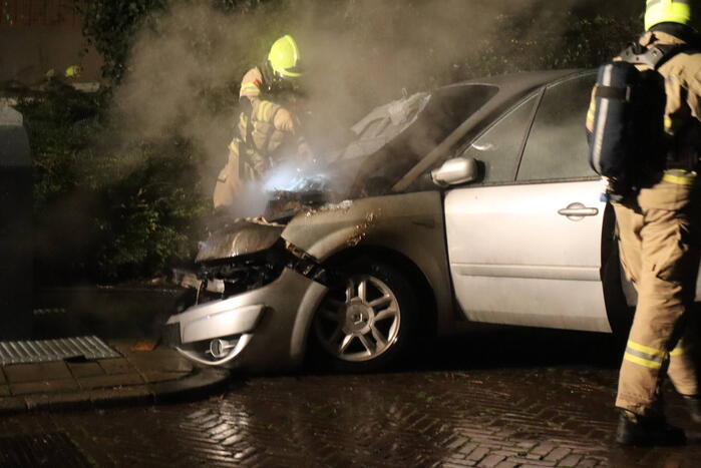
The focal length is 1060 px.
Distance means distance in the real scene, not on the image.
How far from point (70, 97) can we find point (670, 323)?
29.0 feet

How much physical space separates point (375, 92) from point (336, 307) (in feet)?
10.3

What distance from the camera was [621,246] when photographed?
4.75m

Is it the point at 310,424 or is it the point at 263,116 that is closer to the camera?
the point at 310,424

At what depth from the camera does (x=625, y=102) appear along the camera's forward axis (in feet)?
14.3

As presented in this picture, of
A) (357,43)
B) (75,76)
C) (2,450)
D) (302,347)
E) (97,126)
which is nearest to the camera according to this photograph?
(2,450)

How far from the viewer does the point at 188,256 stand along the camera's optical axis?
9555 mm

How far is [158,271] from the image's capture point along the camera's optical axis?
9.85 m

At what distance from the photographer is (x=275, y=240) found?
5914 mm

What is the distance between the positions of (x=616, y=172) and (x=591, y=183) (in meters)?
1.06

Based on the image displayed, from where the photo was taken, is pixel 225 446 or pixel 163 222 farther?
pixel 163 222

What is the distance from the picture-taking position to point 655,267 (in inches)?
176

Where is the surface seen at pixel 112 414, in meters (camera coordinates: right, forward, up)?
(-1.18, 5.26, -0.89)

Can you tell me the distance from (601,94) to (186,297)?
10.2ft

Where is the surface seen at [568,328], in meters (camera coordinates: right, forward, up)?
(1.14, 5.56, -0.49)

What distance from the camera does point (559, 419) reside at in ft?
16.8

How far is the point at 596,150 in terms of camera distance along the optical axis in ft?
14.7

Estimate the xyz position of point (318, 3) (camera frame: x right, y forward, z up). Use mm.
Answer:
(-279, 9227, 2004)

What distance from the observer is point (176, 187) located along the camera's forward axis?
33.4 feet

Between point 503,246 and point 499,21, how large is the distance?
3.64 metres

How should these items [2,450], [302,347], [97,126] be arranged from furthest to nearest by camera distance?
1. [97,126]
2. [302,347]
3. [2,450]

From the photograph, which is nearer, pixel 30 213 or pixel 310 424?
pixel 310 424

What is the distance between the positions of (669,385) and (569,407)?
2.60 ft
